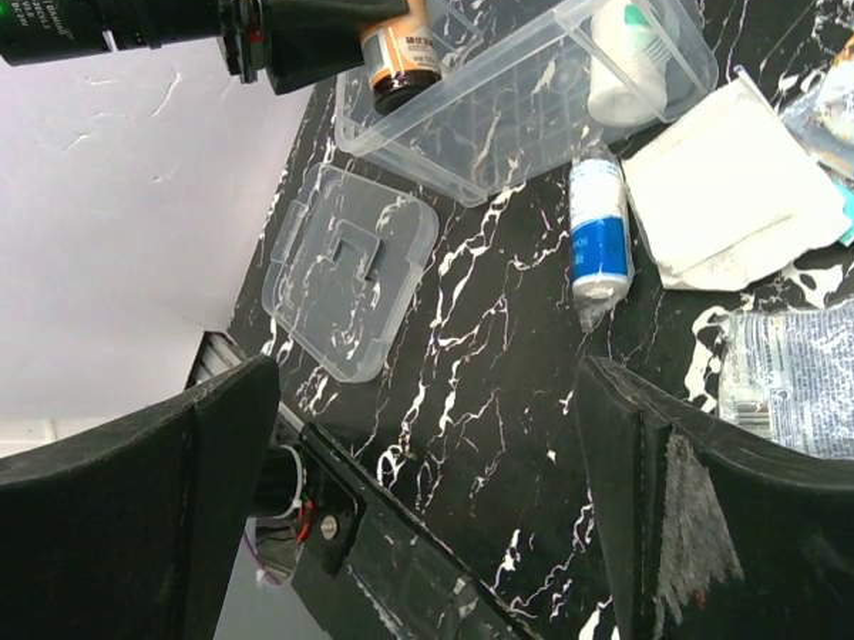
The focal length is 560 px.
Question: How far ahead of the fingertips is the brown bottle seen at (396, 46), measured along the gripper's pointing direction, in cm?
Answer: 23.1 cm

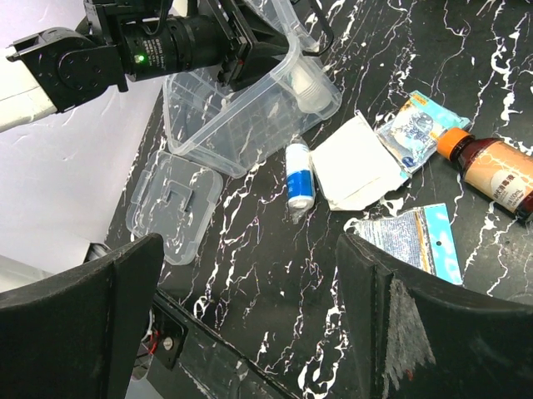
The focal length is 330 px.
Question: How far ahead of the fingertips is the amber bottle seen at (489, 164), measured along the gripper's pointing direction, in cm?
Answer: 11.2 cm

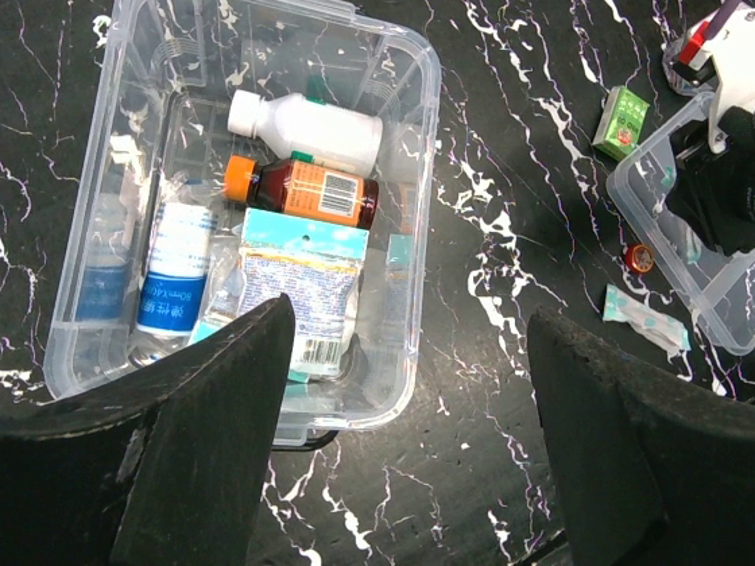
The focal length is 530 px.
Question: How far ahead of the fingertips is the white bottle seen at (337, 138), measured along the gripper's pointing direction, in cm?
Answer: 20.0 cm

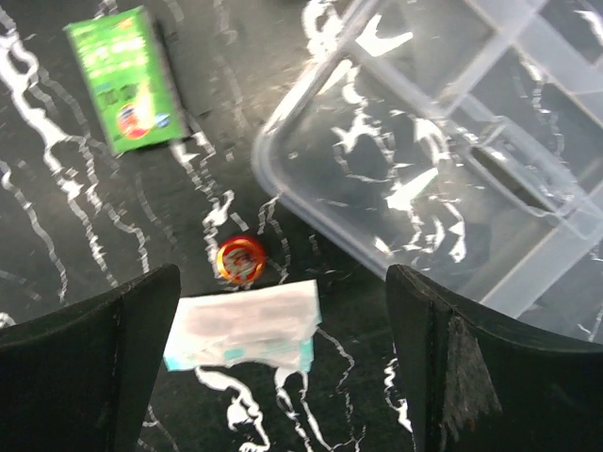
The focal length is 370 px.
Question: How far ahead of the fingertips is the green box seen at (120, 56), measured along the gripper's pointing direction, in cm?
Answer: 7.9 cm

